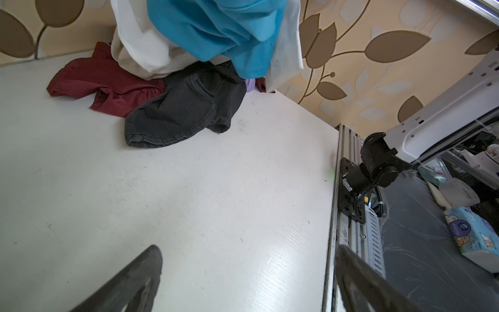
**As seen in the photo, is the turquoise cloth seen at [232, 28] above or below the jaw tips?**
In the photo, the turquoise cloth seen at [232, 28] is above the jaw tips.

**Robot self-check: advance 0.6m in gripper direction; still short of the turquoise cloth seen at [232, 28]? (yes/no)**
No.

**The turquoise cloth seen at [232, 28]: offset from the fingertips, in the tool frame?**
You'd move 0.8in left, 5.1in up and 9.8in forward.

